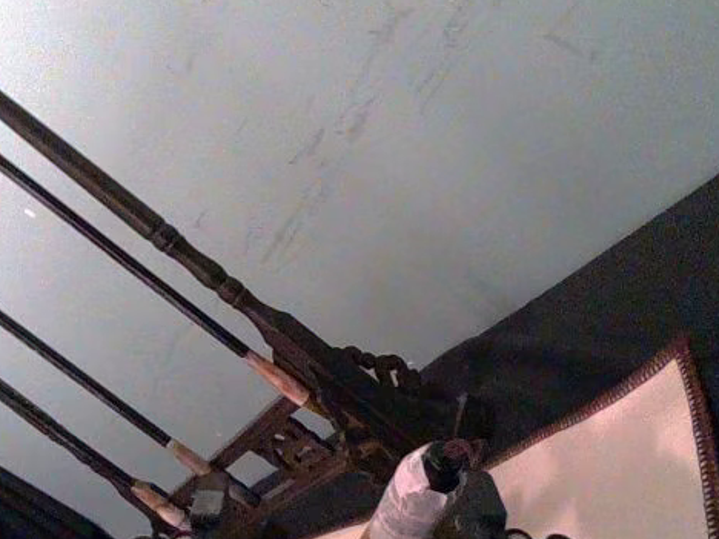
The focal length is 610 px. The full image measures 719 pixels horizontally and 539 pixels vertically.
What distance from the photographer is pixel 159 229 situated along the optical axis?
0.283 metres

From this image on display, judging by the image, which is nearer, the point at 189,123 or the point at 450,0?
the point at 450,0

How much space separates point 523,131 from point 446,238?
9.1cm

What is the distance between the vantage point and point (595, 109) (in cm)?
33.8

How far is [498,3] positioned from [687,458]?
9.24 inches

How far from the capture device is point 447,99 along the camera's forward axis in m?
0.360

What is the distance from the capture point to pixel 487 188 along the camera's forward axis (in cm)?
38.6

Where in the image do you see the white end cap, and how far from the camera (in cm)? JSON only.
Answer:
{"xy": [417, 502], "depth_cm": 14.7}

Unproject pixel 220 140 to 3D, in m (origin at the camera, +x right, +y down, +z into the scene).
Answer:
(-0.099, -0.092, 0.430)

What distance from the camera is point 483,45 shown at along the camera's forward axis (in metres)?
0.337

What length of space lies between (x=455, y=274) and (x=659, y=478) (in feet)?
0.780

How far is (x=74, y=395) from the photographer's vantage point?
2.453 ft

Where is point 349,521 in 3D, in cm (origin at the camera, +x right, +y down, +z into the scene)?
(-0.7, 17.4, 40.9)

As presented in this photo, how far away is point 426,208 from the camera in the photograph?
0.409 meters

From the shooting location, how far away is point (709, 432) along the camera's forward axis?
20.0 centimetres

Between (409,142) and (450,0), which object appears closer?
(450,0)

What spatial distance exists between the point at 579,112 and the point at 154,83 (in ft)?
0.908

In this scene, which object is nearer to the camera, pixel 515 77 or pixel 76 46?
pixel 515 77
